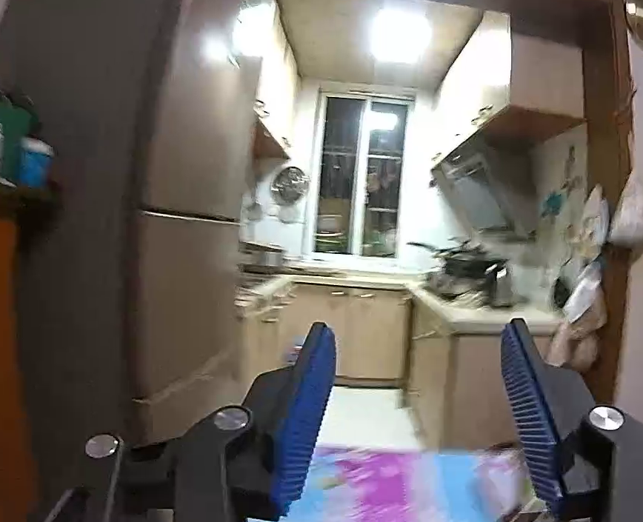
- What's the depth to the spot at (x=452, y=134)?
A. 126 cm
B. 29 cm
C. 262 cm
D. 61 cm
- C.
- Determine whether the spot at (x=320, y=214) or the spot at (x=516, y=201) is closer to the camera.
A. the spot at (x=320, y=214)
B. the spot at (x=516, y=201)
- B.
- the depth at the spot at (x=324, y=38)?
A. 191 cm
B. 273 cm
- B.
- The spot at (x=167, y=388) vs the spot at (x=112, y=446): is the first one nearer the camera?
A. No
B. Yes
- A.
- Depth reading at the spot at (x=428, y=79)?
A. 324 cm
B. 177 cm
C. 96 cm
D. 593 cm
- A.
- Estimate the real-world distance between the spot at (x=452, y=134) and the spot at (x=112, y=446).
A. 279 cm
B. 410 cm
- A.
- How long would a straight line from the spot at (x=167, y=388) to the spot at (x=516, y=201) be?
A. 115 cm
B. 65 cm
C. 203 cm
- C.
